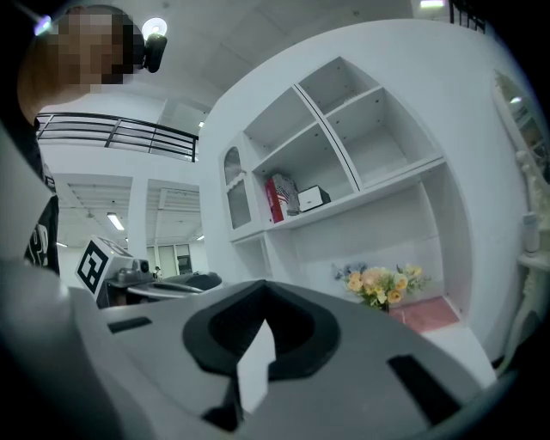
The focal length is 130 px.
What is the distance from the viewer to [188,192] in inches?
86.29

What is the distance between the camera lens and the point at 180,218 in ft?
10.557

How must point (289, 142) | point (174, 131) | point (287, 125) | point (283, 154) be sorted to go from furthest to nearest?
point (174, 131)
point (287, 125)
point (283, 154)
point (289, 142)

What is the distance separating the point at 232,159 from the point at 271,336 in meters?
1.010

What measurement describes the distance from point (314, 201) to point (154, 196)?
9.014 feet

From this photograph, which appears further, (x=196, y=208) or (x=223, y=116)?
(x=196, y=208)

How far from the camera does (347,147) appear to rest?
54.6 centimetres

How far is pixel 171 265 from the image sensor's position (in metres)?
5.170

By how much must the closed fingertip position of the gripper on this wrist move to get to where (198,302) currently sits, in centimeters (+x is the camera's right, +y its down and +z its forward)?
(-3.9, 0.1, -3.7)

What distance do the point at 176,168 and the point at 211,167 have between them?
0.672 m

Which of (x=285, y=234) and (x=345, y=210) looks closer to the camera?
(x=345, y=210)

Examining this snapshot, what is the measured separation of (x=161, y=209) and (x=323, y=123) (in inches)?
127.00

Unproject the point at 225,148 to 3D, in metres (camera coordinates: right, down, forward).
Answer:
(-0.309, -0.507, 0.830)

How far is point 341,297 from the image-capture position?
22.04 inches

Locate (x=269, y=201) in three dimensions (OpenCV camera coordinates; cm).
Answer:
(0.1, -9.4, 67.2)

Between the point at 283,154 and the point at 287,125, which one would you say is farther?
the point at 287,125

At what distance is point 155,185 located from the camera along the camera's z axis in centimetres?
150.4

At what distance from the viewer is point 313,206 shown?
43.5 centimetres

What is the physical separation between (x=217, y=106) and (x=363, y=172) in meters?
2.400

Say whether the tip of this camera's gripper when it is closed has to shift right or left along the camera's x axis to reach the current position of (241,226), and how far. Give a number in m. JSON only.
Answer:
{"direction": "left", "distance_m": 0.138}

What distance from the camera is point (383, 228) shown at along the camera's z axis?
46.0 cm

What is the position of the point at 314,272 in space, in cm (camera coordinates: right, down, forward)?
(25.2, 30.0, 67.8)

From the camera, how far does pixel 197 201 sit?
8.582 feet

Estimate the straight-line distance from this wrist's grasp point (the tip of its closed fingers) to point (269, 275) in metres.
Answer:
0.805

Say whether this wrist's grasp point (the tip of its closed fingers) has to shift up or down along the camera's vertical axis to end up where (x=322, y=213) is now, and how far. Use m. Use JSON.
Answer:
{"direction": "up", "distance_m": 0.076}

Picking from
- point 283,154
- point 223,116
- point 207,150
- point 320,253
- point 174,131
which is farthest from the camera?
point 174,131

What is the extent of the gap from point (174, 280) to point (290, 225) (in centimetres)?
101.9
